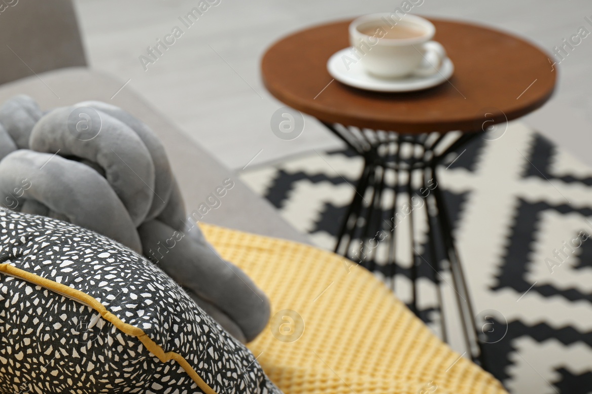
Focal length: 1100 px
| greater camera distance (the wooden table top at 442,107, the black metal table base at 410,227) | black metal table base |
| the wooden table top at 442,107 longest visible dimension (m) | 0.36 |
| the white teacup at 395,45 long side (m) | 0.12 |
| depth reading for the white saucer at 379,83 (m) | 1.34 |
